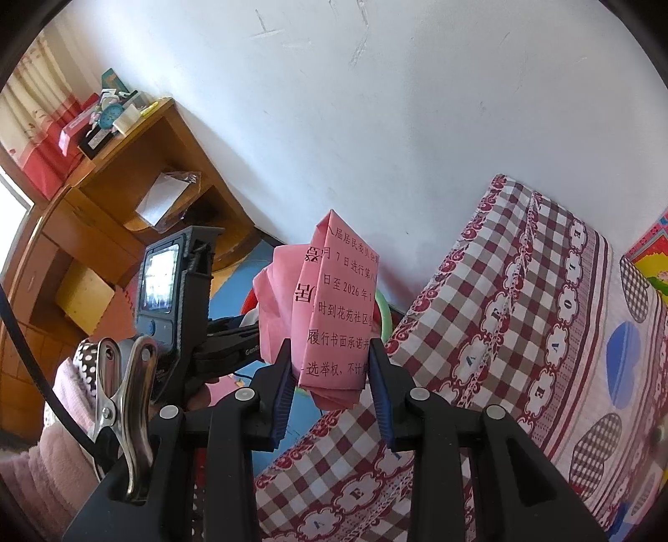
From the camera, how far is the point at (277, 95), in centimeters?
32.2 centimeters.
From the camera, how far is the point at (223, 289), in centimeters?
114.4 centimeters.
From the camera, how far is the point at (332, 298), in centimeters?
10.3 centimeters.
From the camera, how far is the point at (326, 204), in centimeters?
54.8 centimeters.
